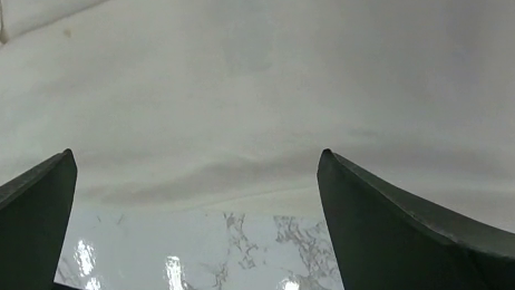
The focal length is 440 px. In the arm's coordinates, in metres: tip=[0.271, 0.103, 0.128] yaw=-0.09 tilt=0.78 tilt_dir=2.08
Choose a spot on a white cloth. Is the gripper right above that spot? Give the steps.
White cloth: pixel (382, 34)
Where the gripper would land: (296, 93)
Offset right in the picture ≈ 0.043 m
Offset up in the picture ≈ 0.036 m
Picture right, in the arm's axes = (cos(yaw), sin(yaw)) = (cos(-0.09), sin(-0.09)) = (0.996, -0.090)
Picture up, in the arm's axes = (-sin(yaw), cos(yaw)) = (0.090, 0.996)
Move = offset right · picture right + offset up · picture up = 0.043 · (0.996, -0.090) + 0.036 · (0.090, 0.996) = (0.046, 0.032) m
Goal = tip + move = (0.271, 0.103) + (0.046, 0.032) = (0.317, 0.135) m
Distance to move = √(0.046² + 0.032²) = 0.056 m
Lined up (within 0.02 m)? 0.056 ≥ 0.02, so no
